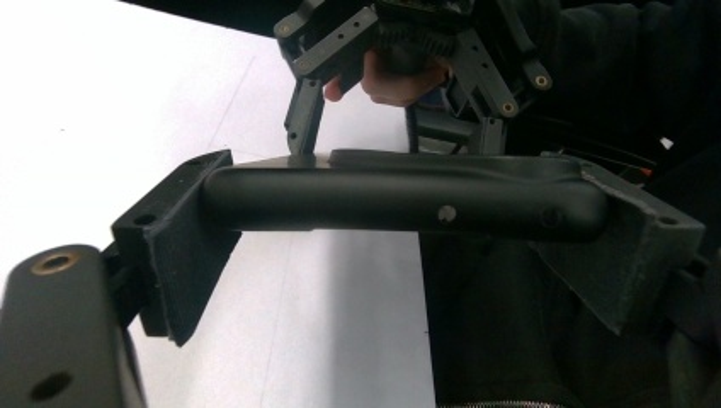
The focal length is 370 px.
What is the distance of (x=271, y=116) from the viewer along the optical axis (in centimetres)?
39.9

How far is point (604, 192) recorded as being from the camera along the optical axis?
79mm

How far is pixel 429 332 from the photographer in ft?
0.892

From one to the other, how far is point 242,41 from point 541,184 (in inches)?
19.88

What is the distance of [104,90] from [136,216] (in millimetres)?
377

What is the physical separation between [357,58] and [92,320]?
0.560 ft

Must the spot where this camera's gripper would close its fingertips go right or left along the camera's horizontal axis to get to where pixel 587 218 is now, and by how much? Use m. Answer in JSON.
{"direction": "right", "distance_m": 0.043}

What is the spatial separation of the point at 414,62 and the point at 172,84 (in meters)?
0.291

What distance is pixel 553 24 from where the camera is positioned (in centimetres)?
29.4

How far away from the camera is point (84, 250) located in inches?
2.73

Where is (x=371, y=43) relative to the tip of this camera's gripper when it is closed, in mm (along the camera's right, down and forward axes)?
(1, -78, 82)

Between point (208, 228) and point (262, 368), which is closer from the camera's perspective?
point (208, 228)

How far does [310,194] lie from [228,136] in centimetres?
31.1

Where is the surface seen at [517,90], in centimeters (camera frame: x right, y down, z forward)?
(7.7, -5.5, 17.9)

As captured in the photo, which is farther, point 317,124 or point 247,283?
point 247,283

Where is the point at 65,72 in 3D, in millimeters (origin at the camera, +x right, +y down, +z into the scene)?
(-298, -133, 369)

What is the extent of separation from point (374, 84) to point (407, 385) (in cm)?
19.8

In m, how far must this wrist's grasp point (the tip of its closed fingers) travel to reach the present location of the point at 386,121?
0.351

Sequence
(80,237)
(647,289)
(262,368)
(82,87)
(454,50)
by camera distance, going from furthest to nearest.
1. (82,87)
2. (80,237)
3. (262,368)
4. (454,50)
5. (647,289)

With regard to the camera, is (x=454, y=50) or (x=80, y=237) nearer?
(x=454, y=50)

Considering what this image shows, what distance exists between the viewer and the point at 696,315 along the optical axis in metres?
0.067

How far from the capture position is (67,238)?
0.831 ft

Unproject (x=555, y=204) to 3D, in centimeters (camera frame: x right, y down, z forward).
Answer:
(4.1, 0.0, 7.7)

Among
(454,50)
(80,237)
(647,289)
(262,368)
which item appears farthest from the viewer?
(80,237)

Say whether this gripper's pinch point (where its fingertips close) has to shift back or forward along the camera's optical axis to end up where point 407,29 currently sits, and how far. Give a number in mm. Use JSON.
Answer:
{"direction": "forward", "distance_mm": 78}

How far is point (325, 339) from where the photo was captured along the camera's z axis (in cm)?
24.9

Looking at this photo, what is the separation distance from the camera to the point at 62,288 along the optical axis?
61mm
